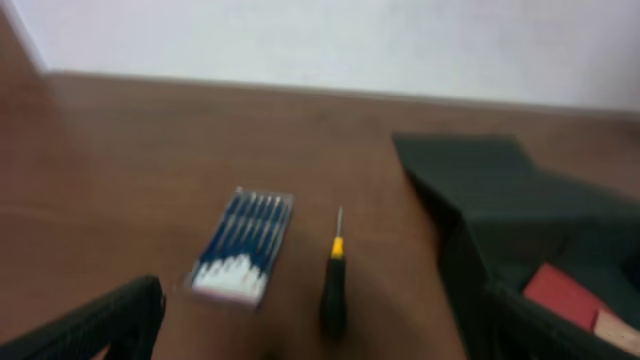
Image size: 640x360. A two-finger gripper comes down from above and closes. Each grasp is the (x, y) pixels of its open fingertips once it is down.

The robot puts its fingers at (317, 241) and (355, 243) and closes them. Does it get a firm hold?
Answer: No

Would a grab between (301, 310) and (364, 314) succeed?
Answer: Yes

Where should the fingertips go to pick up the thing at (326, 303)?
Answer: [[314, 280], [355, 282]]

